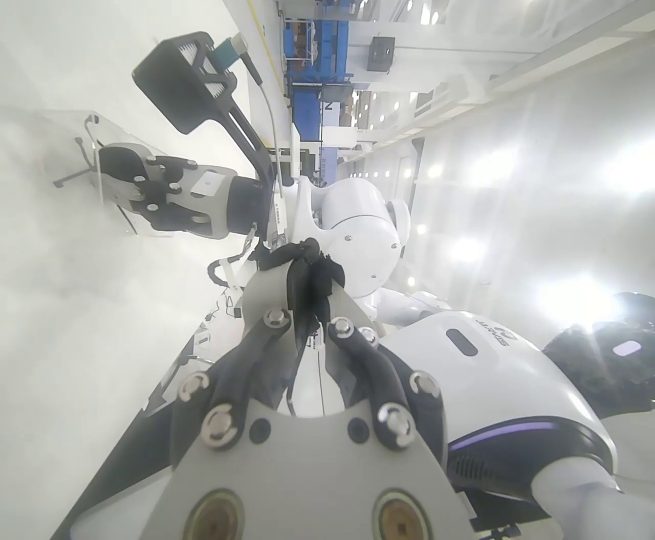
Q1. Is the distance from the camera to the spot at pixel (490, 33) smaller than the distance from the camera to the spot at pixel (568, 206)? Reply YES or NO.
A1. NO

Q2. Who's farther from the camera here, the spot at pixel (367, 130) or the spot at pixel (559, 13)? Answer in a sentence.
A2. The farther one is the spot at pixel (367, 130).

Q3. Give me the direct distance from the spot at pixel (490, 33) to the spot at pixel (552, 163). (in metres) A rough figure will do. Answer in a sentence.
A3. They're about 2.4 metres apart.

Q4. Are the camera and the spot at pixel (523, 125) separated by more than 2 metres? Reply YES or NO.
A4. YES

Q5. How far is the spot at pixel (559, 13) located from the spot at pixel (568, 206)? (in metres) A rough figure will do. Answer in a sentence.
A5. It comes to 2.6 metres.

Q6. At what distance from the camera does the spot at pixel (552, 163) appear? (in metres) A rough figure will do. Answer in a sentence.
A6. It's roughly 3.3 metres from the lens.

Q7. Depth to the spot at pixel (414, 188), please. (in metres) A rough figure will do. Answer in a sentence.
A7. It's roughly 5.7 metres from the lens.

